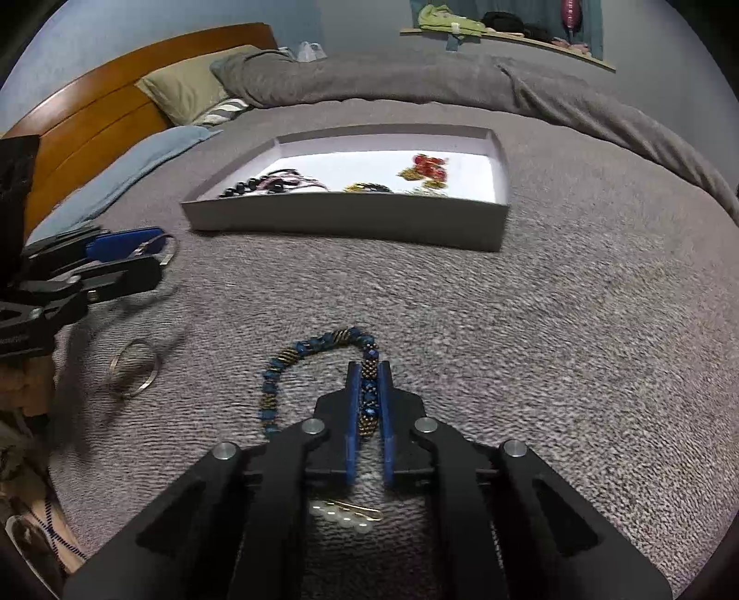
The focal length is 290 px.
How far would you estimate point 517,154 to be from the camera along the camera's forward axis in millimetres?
287

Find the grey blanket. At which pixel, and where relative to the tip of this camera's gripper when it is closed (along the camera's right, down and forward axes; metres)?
(554, 323), offset (0.094, -0.026, -0.010)

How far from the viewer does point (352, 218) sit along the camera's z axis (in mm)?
183

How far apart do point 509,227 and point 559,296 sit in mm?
70

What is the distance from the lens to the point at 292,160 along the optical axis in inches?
13.67

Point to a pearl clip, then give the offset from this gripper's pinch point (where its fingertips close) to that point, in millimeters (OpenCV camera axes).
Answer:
(347, 515), offset (-7, 33, -55)

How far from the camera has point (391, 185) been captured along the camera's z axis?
246 millimetres

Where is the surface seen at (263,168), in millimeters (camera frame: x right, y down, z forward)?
(-138, -182, 338)

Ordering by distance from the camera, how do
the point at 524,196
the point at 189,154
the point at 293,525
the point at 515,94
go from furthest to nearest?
the point at 189,154, the point at 515,94, the point at 524,196, the point at 293,525

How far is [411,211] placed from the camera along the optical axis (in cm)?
16.6

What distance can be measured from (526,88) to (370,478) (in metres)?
0.721

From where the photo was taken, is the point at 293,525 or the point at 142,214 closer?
the point at 293,525

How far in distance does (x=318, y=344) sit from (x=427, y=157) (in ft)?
0.734

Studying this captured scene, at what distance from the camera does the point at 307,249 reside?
19.1cm

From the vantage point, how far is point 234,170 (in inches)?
11.67

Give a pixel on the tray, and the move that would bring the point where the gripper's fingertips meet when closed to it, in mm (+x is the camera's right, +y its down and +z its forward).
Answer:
[351, 222], offset (-10, -91, 57)

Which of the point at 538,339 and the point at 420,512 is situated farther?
the point at 538,339

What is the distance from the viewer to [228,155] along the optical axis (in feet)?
1.483

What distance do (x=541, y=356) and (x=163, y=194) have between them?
0.560 metres

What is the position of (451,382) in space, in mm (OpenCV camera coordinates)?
(35, 33, 110)
